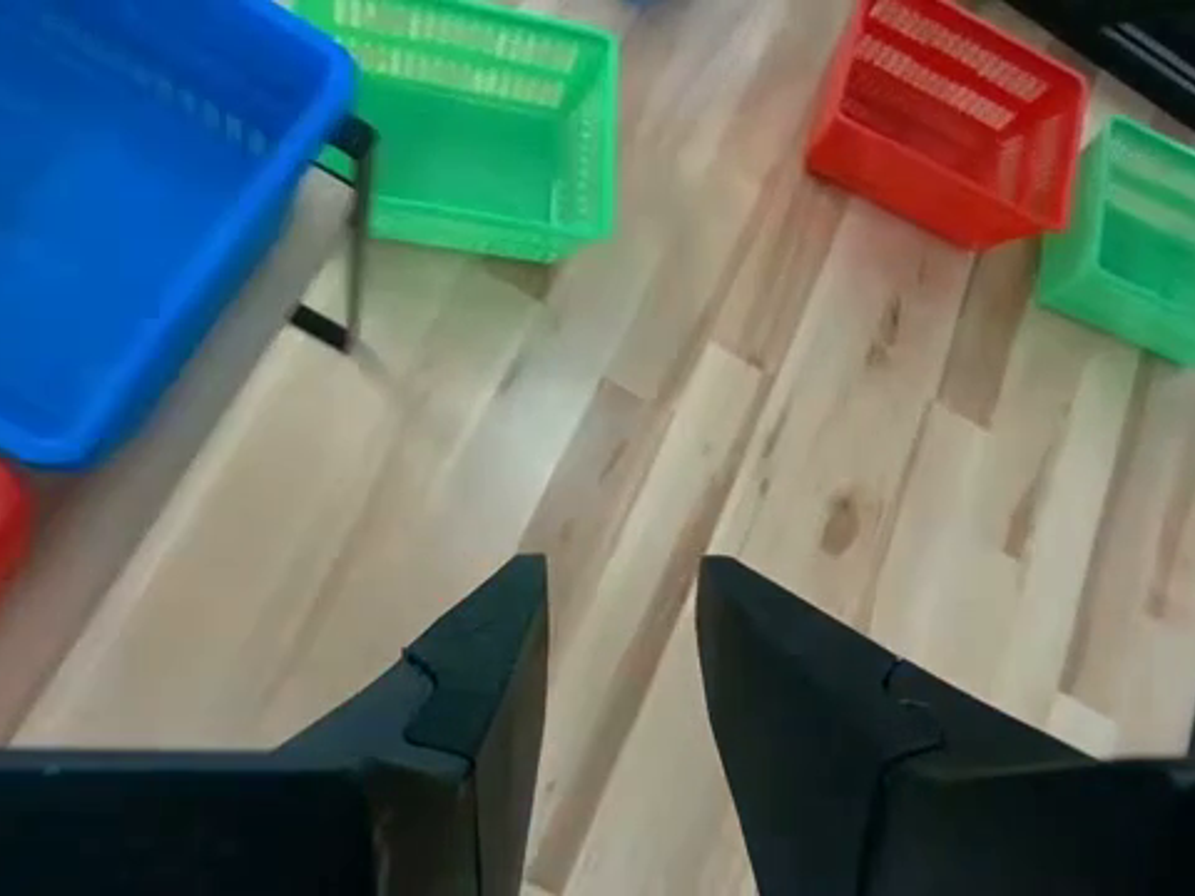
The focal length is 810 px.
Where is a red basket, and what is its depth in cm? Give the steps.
Location: (947, 133)
Edges: (831, 64), (1070, 181)
Apparent size = √((1070 − 831)² + (181 − 64)²) = 266 px
Physical size ≈ 15.7 cm
Depth = focal length × physical size ÷ apparent size = 810 × 15.7 ÷ 266 = 47.8 cm
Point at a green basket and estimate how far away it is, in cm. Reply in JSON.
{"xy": [1173, 262], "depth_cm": 54.7}
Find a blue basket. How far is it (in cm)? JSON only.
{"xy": [36, 153], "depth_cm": 22.4}
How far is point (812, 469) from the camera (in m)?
0.439
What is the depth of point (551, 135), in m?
0.437
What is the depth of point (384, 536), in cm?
37.1
